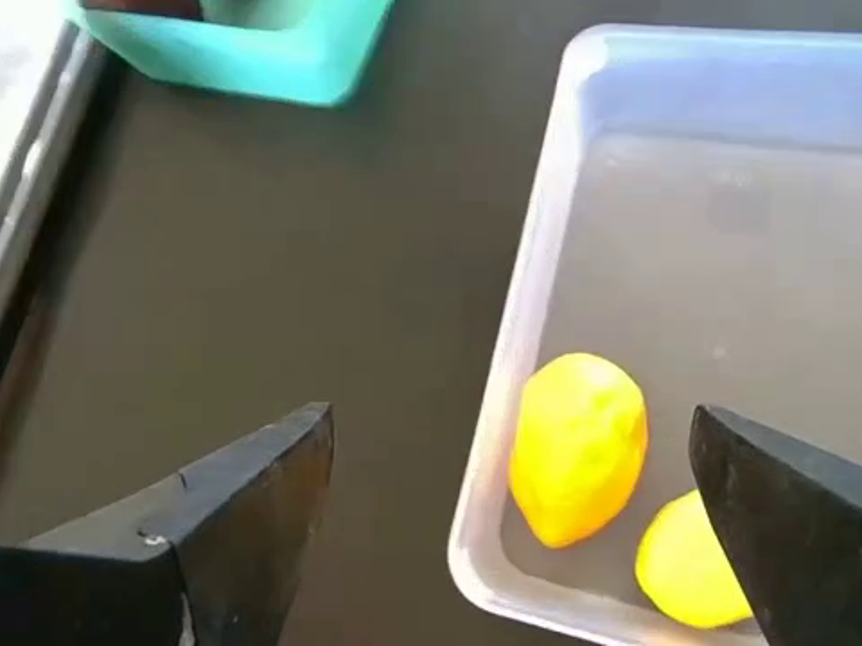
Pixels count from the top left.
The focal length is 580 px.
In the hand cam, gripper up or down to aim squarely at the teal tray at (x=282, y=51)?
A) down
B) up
B
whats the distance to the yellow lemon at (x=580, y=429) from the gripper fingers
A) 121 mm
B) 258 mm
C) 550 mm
A
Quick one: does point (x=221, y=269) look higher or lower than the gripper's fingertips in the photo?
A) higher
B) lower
A
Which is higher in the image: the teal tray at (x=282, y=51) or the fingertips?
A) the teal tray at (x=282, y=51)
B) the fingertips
A
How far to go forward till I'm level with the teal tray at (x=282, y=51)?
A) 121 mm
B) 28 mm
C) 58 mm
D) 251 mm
D
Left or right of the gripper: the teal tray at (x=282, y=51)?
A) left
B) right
A
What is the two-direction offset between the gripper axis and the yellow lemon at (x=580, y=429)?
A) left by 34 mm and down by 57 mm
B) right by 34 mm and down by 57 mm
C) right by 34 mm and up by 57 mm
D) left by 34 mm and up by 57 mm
B
